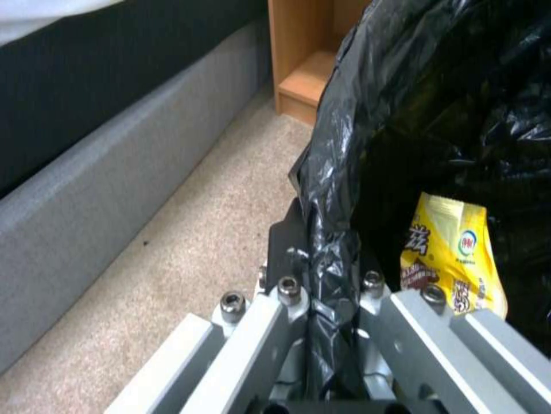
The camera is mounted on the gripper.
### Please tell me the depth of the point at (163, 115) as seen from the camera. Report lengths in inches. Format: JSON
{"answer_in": 21.3}

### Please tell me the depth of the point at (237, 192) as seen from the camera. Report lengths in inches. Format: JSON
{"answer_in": 24.9}

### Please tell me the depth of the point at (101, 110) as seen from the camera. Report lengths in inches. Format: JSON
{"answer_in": 17.6}

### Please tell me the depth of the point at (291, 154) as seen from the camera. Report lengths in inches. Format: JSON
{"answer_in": 27.0}

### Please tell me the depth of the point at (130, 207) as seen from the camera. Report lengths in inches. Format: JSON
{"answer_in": 21.4}

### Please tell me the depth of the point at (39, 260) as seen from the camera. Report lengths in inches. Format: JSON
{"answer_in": 16.8}

